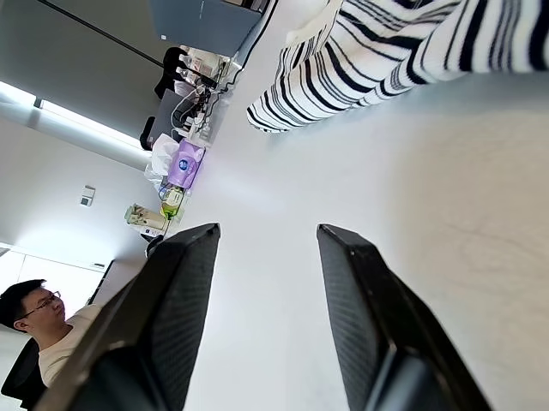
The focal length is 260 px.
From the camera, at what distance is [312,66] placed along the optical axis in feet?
0.593

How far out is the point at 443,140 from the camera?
0.114 metres

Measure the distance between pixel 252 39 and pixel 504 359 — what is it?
2.325 feet

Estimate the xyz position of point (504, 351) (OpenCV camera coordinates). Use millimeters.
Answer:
(70, 40, 79)

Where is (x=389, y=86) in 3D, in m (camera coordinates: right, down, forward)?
(0.059, -0.070, 0.136)

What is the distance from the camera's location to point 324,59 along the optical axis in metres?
0.170

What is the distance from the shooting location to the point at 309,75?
0.601 feet

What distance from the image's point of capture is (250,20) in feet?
1.978

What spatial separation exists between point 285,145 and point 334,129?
0.254 ft

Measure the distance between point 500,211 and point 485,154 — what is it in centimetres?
2.4

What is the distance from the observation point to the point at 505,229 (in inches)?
3.44

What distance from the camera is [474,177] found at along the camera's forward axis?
10.0 cm

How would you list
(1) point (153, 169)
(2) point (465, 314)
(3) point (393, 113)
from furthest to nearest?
(1) point (153, 169), (3) point (393, 113), (2) point (465, 314)

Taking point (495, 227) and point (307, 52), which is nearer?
point (495, 227)

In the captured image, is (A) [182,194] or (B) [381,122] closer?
(B) [381,122]

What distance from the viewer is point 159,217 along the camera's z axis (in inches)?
41.23

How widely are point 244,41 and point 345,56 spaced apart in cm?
67.1

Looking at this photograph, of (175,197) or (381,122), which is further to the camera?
(175,197)

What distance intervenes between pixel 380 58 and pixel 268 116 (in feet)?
0.421

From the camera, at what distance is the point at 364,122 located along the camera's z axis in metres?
0.164

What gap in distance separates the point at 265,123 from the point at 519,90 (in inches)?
7.77

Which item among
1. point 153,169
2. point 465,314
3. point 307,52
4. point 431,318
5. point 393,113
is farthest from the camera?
point 153,169

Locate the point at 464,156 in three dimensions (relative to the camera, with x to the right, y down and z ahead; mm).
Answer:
(76, -26, 105)
